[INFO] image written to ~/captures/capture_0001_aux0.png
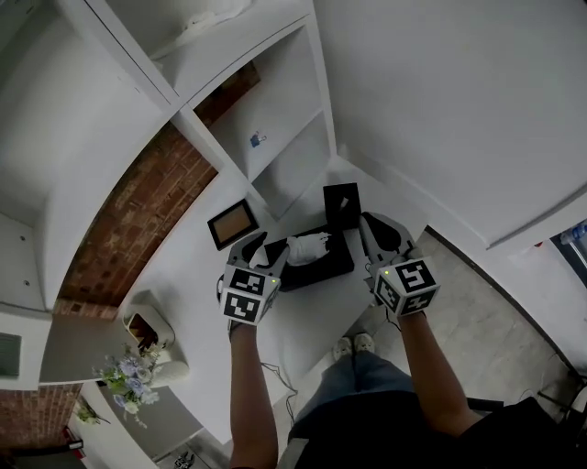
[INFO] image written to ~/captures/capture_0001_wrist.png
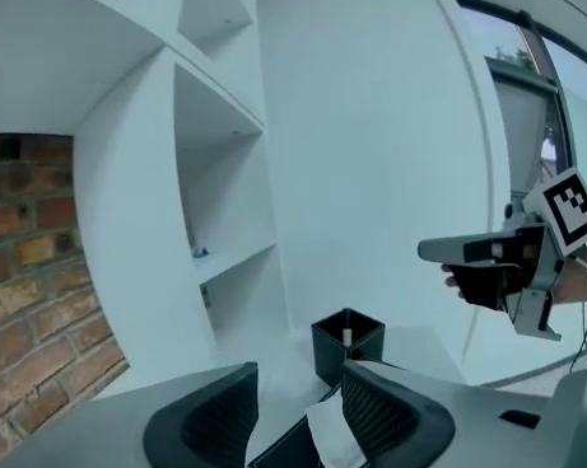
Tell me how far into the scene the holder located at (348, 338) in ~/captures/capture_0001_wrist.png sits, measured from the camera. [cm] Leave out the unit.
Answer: 28.3
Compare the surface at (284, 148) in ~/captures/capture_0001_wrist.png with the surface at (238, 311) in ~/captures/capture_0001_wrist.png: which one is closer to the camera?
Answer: surface at (238, 311) in ~/captures/capture_0001_wrist.png
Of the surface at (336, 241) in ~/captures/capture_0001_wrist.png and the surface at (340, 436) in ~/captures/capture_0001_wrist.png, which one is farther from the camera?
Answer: surface at (336, 241) in ~/captures/capture_0001_wrist.png
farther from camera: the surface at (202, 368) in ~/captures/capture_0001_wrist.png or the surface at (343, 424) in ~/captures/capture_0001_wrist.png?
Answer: surface at (202, 368) in ~/captures/capture_0001_wrist.png
